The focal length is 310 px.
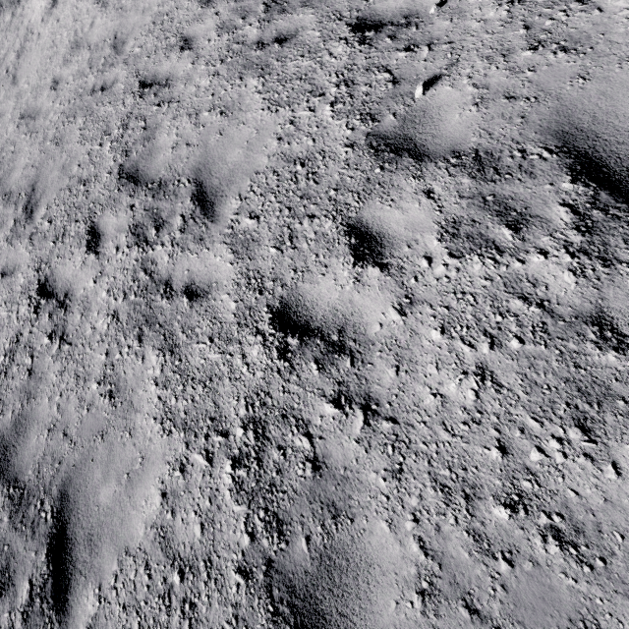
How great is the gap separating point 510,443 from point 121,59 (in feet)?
30.5

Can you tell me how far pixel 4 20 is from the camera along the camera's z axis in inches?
411

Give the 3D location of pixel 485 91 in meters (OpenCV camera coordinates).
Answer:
(1.71, -2.23, 3.15)

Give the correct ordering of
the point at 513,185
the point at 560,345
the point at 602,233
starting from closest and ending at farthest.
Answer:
the point at 560,345 → the point at 602,233 → the point at 513,185

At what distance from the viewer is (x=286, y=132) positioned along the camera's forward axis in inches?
157

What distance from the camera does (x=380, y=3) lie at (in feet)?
13.8

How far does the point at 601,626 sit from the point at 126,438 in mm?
3840

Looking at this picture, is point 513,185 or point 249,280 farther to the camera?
point 249,280

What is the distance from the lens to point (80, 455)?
11.0 ft

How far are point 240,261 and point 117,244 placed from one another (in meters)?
2.19

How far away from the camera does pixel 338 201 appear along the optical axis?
3.32m

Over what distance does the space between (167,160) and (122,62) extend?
3.83m

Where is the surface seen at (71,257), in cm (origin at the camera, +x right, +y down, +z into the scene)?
(-366, -86, 473)

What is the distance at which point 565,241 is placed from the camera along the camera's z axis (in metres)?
2.42

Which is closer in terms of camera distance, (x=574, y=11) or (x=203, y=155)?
(x=574, y=11)

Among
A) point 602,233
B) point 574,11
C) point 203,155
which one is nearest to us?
point 602,233

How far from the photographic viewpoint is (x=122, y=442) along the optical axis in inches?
127

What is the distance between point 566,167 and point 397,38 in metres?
2.72

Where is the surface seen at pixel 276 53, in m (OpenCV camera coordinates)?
(-0.56, -3.86, 4.65)

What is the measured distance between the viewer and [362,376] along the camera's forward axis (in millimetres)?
2619

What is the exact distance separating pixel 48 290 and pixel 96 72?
5364 millimetres

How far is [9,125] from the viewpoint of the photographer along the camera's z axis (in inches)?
297
